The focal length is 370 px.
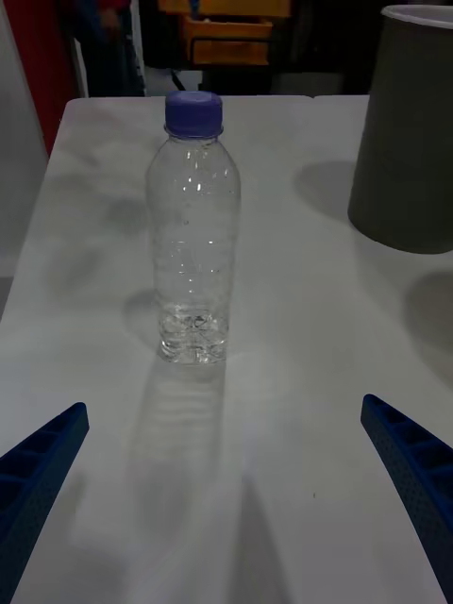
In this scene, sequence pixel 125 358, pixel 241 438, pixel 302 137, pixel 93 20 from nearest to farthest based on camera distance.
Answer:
pixel 241 438, pixel 125 358, pixel 302 137, pixel 93 20

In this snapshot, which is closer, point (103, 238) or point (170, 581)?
point (170, 581)

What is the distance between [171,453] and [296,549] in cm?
10.0

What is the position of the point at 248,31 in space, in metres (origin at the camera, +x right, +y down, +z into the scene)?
(0.082, -0.866, 1.159)

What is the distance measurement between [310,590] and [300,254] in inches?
12.94

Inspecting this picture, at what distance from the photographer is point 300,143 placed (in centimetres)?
70.5

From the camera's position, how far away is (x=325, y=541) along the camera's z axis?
0.226m

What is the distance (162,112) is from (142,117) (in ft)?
0.174

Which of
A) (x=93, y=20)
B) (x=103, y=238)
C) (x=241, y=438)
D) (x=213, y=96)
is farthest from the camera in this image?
(x=93, y=20)

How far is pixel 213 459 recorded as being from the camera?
0.260 meters

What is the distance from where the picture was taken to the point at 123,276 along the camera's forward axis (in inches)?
15.71

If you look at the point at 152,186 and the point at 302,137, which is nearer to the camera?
the point at 152,186

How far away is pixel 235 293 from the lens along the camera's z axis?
1.275 ft

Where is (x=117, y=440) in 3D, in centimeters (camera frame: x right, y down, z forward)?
(-7.6, 9.7, 26.6)

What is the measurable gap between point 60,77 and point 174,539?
1.702 meters

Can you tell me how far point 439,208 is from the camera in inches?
16.11

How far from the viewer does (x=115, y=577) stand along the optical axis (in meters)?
0.207

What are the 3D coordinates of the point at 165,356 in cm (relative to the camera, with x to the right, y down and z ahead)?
(-4.9, 4.4, 32.2)

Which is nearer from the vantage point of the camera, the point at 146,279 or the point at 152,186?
the point at 152,186

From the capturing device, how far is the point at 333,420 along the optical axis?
286 mm

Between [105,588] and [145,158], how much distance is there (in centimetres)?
59.4

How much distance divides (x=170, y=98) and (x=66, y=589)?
0.887 feet

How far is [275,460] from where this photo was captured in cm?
26.2
